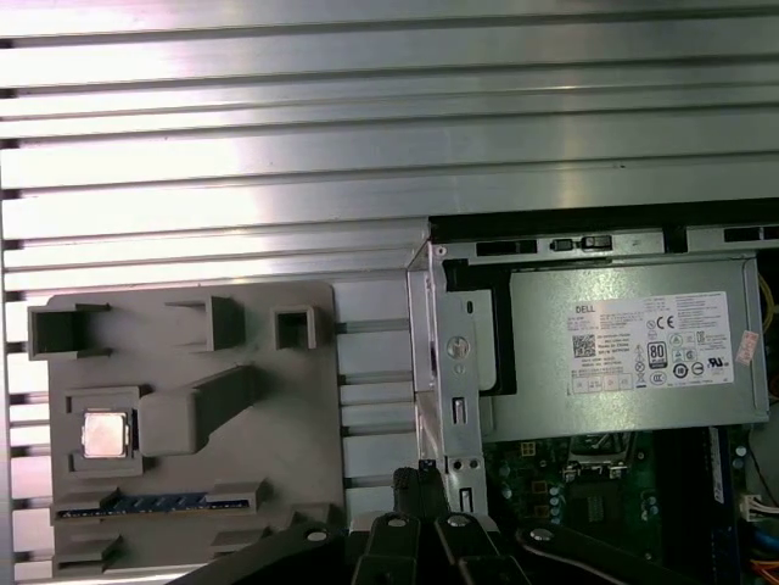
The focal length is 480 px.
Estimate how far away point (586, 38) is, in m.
0.389
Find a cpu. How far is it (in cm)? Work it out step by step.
Location: (105, 434)
Edge pixels: (82, 435), (128, 435)
Apparent size = 128 - 82 = 46 px
Actual size ≈ 3.3 cm
Distance = focal length * actual size / apparent size = 480 * 3.3 / 46 = 34.4 cm
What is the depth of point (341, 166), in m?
0.380
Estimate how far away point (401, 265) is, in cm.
37.8
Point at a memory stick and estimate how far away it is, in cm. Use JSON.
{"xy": [158, 500], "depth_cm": 35.1}
